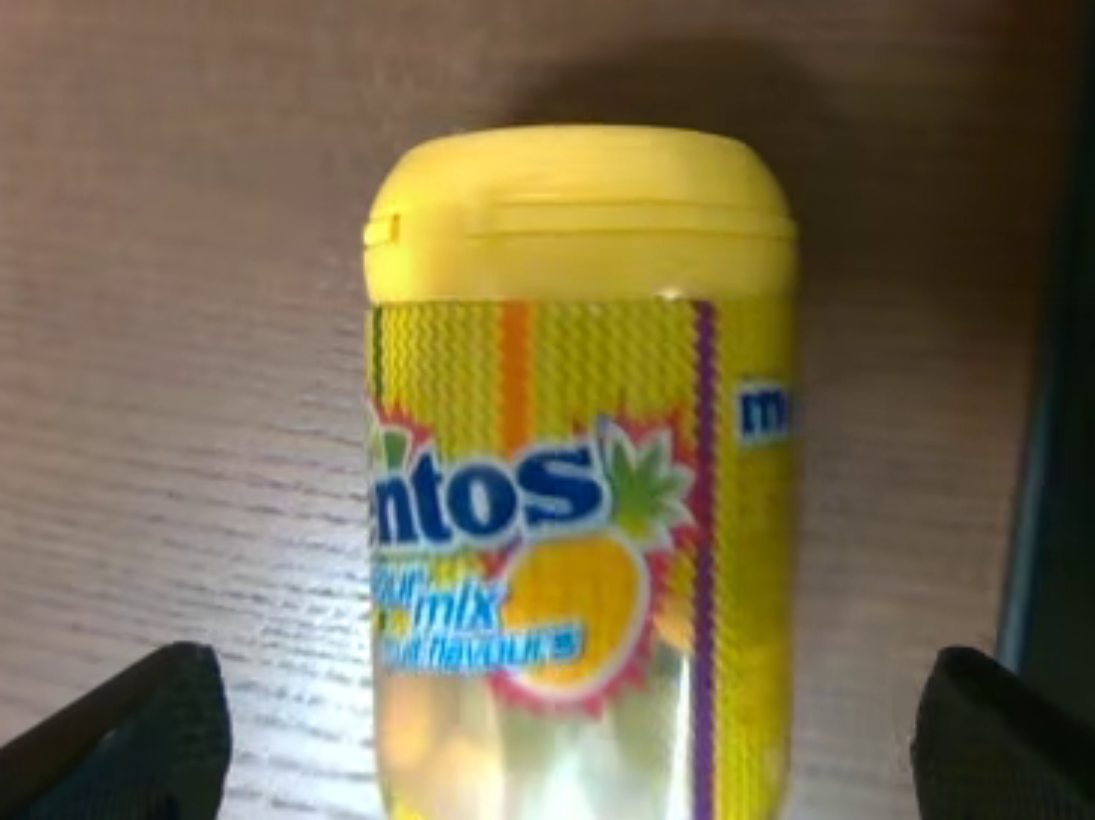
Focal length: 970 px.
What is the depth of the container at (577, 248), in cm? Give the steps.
Real size ≈ 5.0 cm
Edges: (371, 506), (792, 506)
Apparent size = 792 - 371 = 421 px
Depth = focal length × real size / apparent size = 970 × 5.0 / 421 = 11.5 cm
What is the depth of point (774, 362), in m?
0.115
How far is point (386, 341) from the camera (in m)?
0.115
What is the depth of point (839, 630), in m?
0.158
